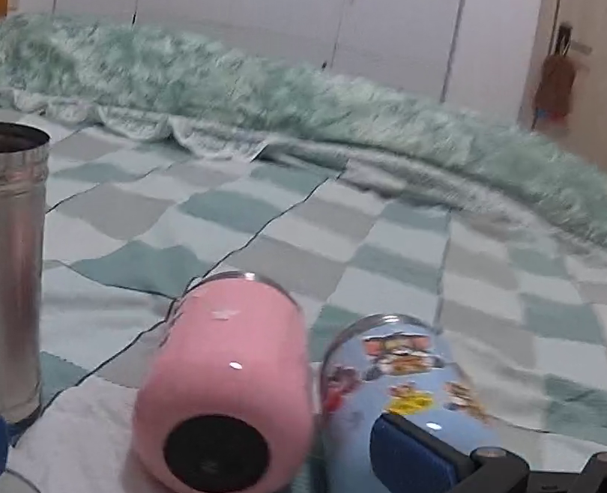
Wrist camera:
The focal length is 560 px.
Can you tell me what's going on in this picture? A gripper with dark blue pads is near a pink cup and a blue cartoon-decorated cup lying on a green, grey and white checked cover, with a shiny metal cylinder standing at the left and a door in the background.
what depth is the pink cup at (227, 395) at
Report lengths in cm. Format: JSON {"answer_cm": 21.6}
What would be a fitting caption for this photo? Colourful cups and a metal cylinder on a checked bedspread, seen from a gripper's camera.
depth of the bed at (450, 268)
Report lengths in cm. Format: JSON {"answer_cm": 64.5}
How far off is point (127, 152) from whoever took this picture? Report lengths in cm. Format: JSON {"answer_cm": 79.2}
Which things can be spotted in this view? A pink cup, a light blue cup with cartoon pictures, a silver metal cylinder, a checked cover, a green fluffy-looking fabric, pale cabinet-like panels, a door and parts of a gripper.
